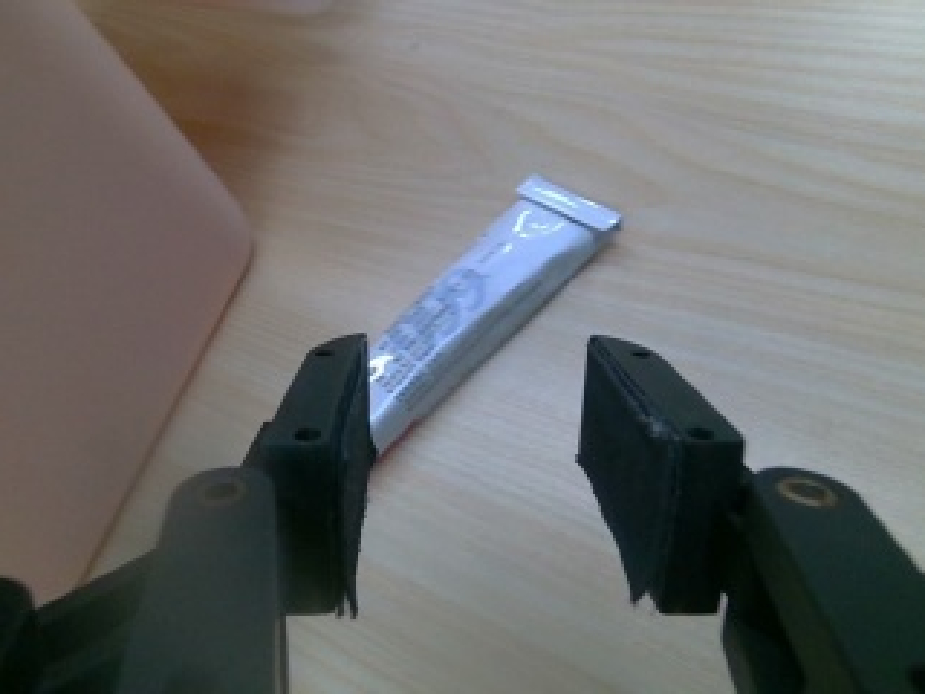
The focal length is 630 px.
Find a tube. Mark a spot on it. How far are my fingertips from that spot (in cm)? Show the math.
Where the fingertips would meet: pixel (473, 383), depth ≈ 11.2 cm
Tube: pixel (478, 305), depth ≈ 17.7 cm
Ahead = object depth - fingertip depth = 17.7 - 11.2 = 6.5 cm
Right of the fingertips ≈ 0.6 cm
Down from the fingertips ≈ -1.8 cm
Distance = √(ahead² + right² + down²) = √(6.5² + 0.6² + (-1.8)²) = 6.8 cm
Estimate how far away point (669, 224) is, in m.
0.192
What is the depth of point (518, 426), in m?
0.180
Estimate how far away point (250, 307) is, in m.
0.216
